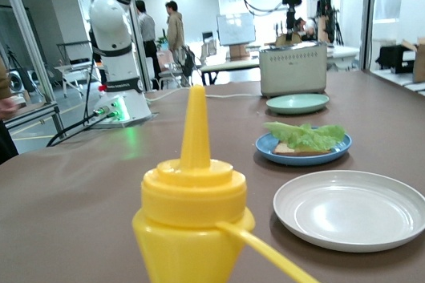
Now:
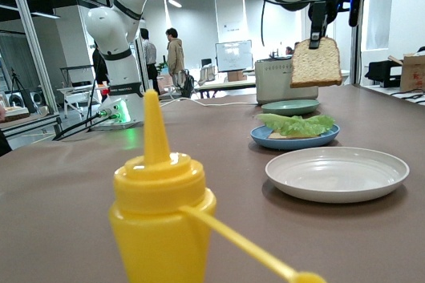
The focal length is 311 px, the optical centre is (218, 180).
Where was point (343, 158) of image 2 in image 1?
[357, 184]
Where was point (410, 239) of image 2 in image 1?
out of view
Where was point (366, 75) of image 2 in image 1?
[377, 60]
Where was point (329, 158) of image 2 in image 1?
[342, 186]
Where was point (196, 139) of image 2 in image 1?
hidden
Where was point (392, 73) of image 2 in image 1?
[404, 58]
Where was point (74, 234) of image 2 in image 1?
out of view
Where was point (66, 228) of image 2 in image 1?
[63, 276]
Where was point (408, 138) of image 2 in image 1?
out of view
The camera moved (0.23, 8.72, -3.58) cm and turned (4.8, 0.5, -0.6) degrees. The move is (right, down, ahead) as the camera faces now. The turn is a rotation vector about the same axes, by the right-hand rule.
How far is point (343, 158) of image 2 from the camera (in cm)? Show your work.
In image 1: (357, 184)
Lens distortion: small
Corrected for the turn = (357, 184) rotated by (-4.8, -0.5, 0.6) degrees = (354, 212)
Shift in y = 212 - 158 = 54 px
Pixels from centre = 212 - 180 = 32 px
Depth = (focal length · move down - pixels from centre · move ahead) / shift = (311 · 8.72 - 32 · (-3.58)) / 54 = (2711.92 - (-114.56)) / 54 = 2826.48 / 54 = 52.3 cm
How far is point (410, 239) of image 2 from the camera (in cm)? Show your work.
In image 1: out of view, so can't triangulate
Depth by eye ≈ 31.2 cm
